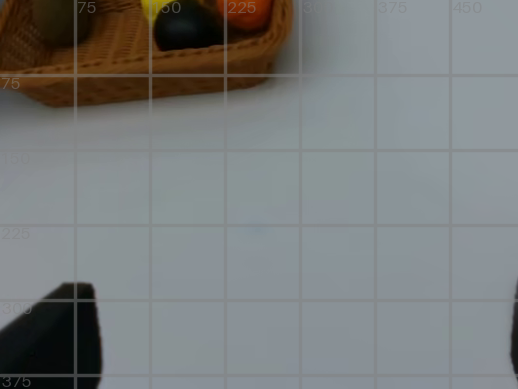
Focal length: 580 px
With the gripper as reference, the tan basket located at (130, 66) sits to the left.
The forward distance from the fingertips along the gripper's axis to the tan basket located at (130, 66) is 409 millimetres.
